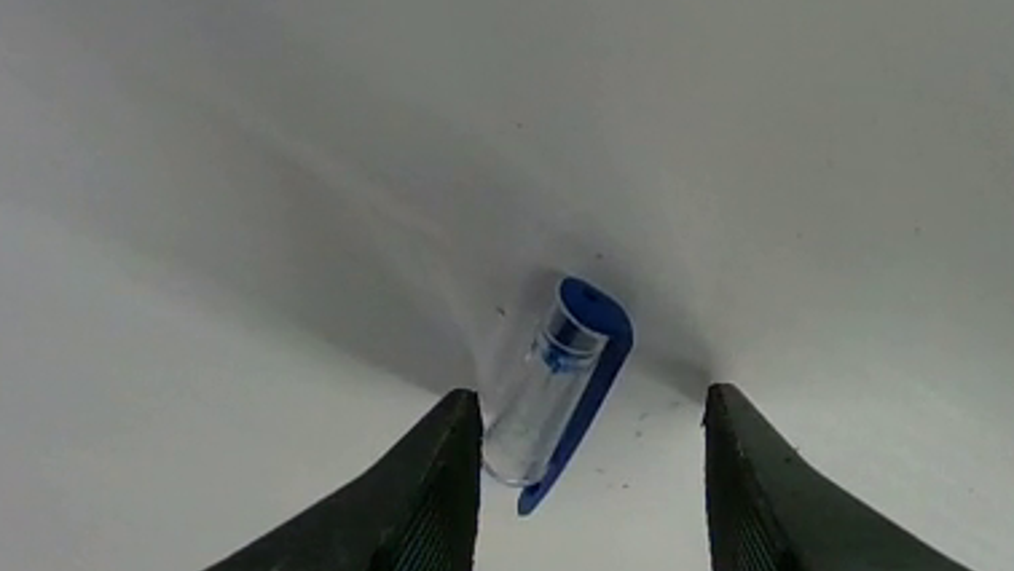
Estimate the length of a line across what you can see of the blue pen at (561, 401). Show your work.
Actual size ~ 1.3 cm
Endpoints: (515, 378), (592, 417)
Apparent size = sqrt((592 - 515)**2 + (417 - 378)**2) = 86 px
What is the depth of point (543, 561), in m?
0.187
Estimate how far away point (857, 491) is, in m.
0.168
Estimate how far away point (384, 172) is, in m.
0.127
